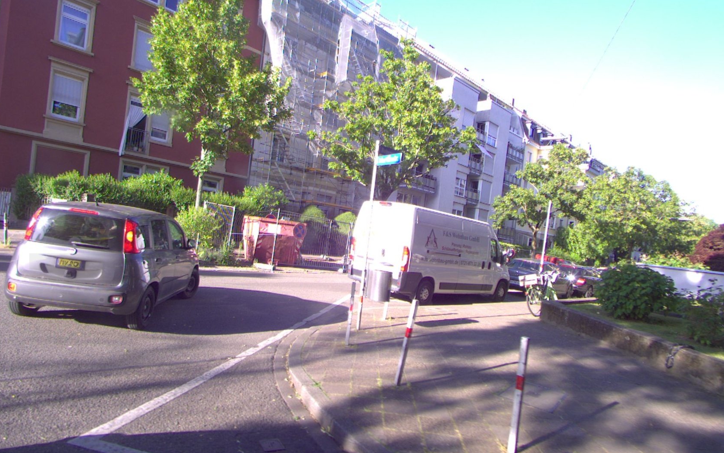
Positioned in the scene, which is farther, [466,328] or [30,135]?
[30,135]

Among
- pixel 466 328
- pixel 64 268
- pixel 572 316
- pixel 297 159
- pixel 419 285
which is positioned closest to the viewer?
pixel 64 268

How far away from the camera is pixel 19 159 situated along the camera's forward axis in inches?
723

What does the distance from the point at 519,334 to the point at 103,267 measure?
690 cm

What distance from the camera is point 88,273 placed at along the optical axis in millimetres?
4832

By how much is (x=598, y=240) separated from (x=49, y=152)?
52982mm

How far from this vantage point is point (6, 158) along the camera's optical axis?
18.1m

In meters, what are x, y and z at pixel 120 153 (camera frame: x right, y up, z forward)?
(-11.90, 3.46, 20.91)

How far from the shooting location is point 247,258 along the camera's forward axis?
56.1ft

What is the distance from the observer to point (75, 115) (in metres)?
24.4

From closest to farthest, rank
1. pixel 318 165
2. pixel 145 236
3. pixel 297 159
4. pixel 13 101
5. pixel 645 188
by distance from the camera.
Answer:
pixel 145 236 → pixel 13 101 → pixel 297 159 → pixel 318 165 → pixel 645 188

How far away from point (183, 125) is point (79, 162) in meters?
8.81

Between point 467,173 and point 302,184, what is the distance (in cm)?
1801

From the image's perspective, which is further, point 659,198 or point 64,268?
point 659,198

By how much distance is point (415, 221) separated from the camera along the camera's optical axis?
34.5ft

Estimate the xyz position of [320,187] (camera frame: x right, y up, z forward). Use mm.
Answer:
(-2818, 2517, 28928)

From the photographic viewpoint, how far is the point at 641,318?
9386 millimetres

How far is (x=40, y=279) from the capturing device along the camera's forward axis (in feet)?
16.0

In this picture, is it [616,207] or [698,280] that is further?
[616,207]

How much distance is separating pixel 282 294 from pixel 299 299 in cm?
59

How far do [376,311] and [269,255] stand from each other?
789 cm

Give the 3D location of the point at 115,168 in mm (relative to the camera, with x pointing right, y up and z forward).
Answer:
(-12196, 2757, 20959)

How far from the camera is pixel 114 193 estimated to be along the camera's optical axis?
17.1 meters
